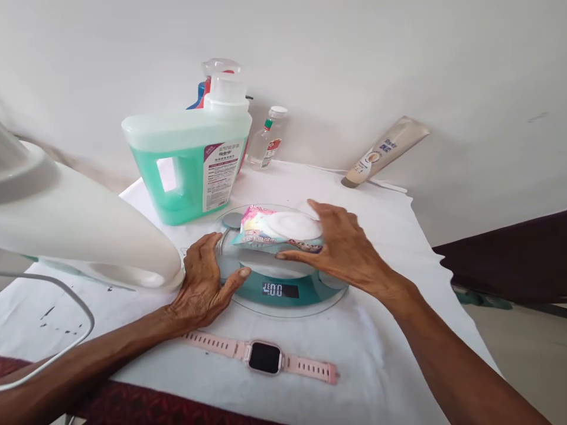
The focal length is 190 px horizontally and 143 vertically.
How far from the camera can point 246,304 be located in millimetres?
292

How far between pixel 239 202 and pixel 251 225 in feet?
0.59

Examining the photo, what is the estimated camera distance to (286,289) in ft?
1.06

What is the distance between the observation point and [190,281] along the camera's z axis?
0.24 meters

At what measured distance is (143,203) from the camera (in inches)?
13.49

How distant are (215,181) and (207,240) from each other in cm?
12.6

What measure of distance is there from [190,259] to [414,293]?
278mm

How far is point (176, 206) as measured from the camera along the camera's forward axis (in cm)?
29.8

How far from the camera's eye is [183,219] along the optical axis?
0.34 m

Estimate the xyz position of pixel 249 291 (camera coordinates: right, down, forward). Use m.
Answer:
(-0.054, 0.166, 0.300)

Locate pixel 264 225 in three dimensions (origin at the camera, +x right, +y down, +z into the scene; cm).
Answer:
(-3.1, 2.7, 29.5)

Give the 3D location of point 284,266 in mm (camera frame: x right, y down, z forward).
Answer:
(0, 135, 375)

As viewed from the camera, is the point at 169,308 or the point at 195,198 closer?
the point at 169,308

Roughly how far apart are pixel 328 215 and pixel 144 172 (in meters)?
0.27

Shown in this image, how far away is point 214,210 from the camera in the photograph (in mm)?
382

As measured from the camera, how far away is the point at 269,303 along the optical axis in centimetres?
30.6

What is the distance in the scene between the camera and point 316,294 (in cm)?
34.0

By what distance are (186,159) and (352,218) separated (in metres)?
0.27

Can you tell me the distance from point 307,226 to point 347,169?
0.42 metres
